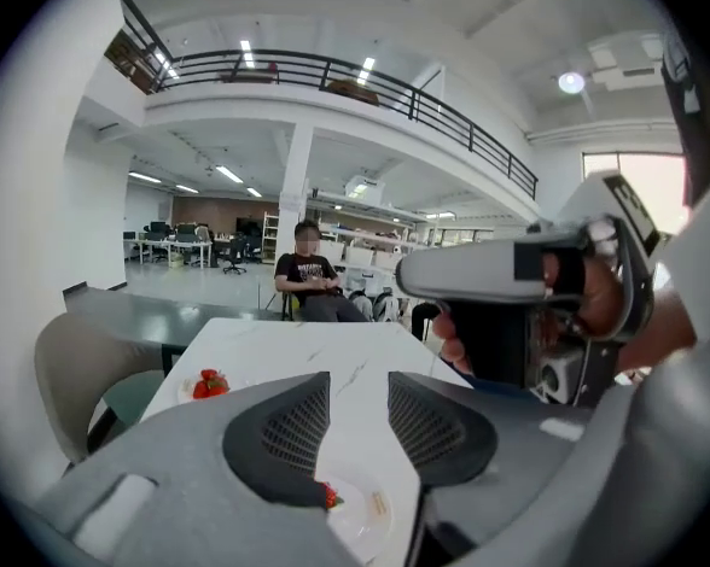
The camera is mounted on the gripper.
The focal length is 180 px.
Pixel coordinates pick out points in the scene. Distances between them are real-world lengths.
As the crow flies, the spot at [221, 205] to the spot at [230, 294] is 393 cm.
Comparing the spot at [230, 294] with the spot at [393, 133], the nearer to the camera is the spot at [393, 133].
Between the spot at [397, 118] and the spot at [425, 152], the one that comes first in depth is the spot at [397, 118].
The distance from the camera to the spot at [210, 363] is 34 cm.
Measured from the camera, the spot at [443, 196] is 395 cm away.
